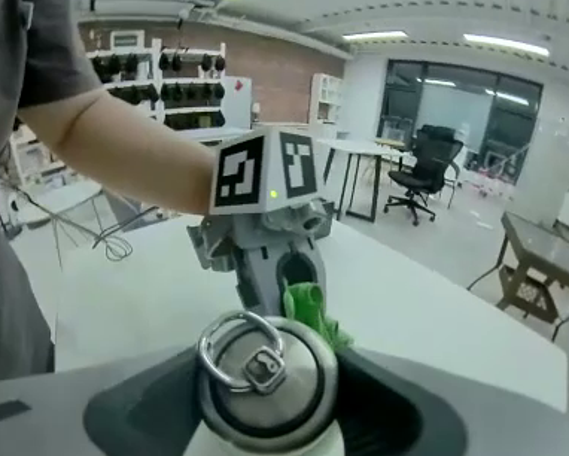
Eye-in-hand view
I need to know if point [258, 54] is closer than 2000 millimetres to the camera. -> nope
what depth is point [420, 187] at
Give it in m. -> 2.248 metres
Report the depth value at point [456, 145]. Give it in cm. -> 215.5 centimetres
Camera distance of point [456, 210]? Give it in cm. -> 295.5 centimetres
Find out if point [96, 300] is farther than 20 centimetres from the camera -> yep
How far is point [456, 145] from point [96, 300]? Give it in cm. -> 311.7 centimetres
